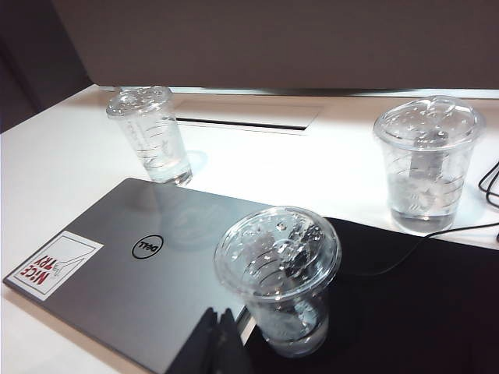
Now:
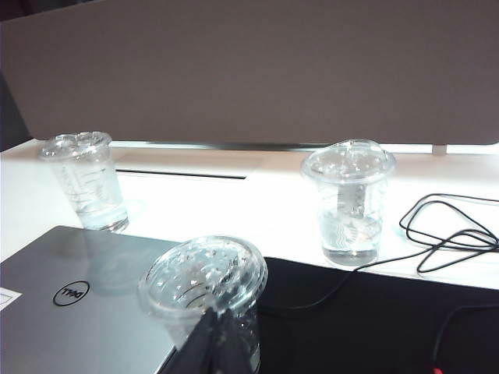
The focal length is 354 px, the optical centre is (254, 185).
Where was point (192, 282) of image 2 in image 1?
[266, 258]
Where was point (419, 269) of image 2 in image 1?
[498, 239]
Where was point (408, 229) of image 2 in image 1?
[488, 192]
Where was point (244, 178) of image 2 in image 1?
[304, 128]
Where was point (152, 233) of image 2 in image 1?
[215, 187]
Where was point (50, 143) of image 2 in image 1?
[115, 99]
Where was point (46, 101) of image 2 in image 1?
[104, 47]
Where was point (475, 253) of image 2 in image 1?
out of view
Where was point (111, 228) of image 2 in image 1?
[177, 181]
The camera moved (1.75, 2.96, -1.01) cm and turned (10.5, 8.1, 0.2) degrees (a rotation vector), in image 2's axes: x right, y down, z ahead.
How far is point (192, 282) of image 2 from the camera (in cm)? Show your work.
Same point in image 1: (266, 258)
Lens distortion: small
Corrected for the turn = (266, 258) rotated by (-10.5, -8.1, -0.2) degrees = (215, 330)
Parallax in y = 330 − 282 = 48 px
Pixels from centre = 330 − 185 = 145 px
Depth = (focal length × move down − pixels from centre × move ahead) / parallax = (354 × 2.96 − 145 × (-1.01)) / 48 = (1047.84 − (-146.45)) / 48 = 1194.29 / 48 = 24.9 cm
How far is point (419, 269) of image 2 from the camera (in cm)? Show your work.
Same point in image 1: (498, 239)
Lens distortion: small
Corrected for the turn = (498, 239) rotated by (-10.5, -8.1, -0.2) degrees = (439, 300)
Parallax in y = 300 − 269 = 31 px
Pixels from centre = 300 − 185 = 115 px
Depth = (focal length × move down − pixels from centre × move ahead) / parallax = (354 × 2.96 − 115 × (-1.01)) / 31 = (1047.84 − (-116.15)) / 31 = 1163.99 / 31 = 37.5 cm
